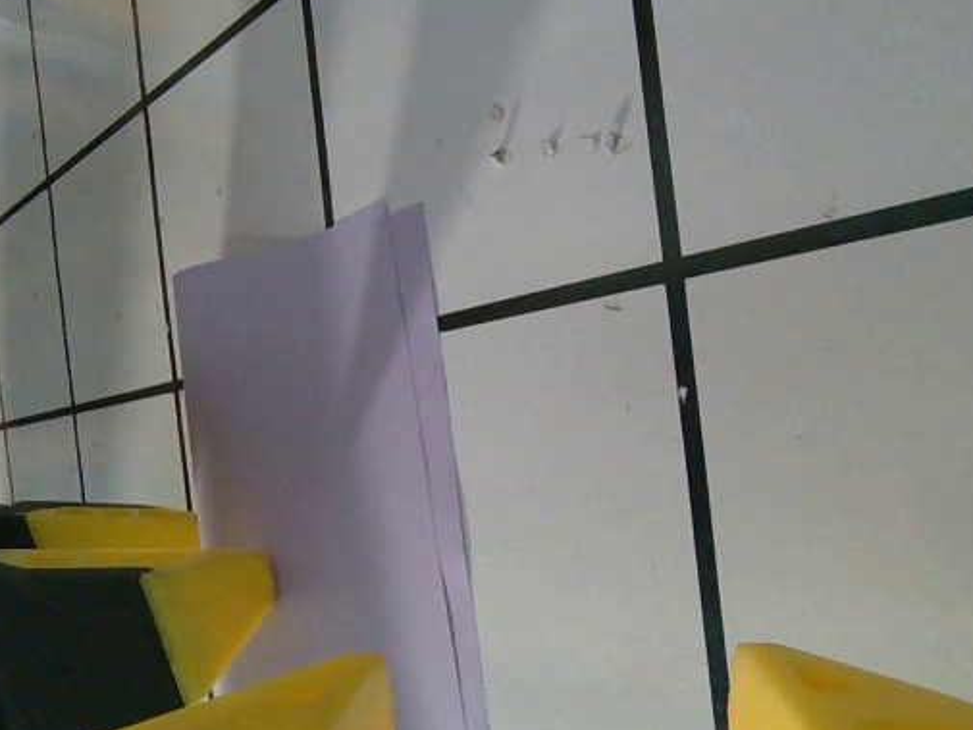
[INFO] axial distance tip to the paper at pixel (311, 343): 13 cm
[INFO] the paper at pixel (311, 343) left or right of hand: left
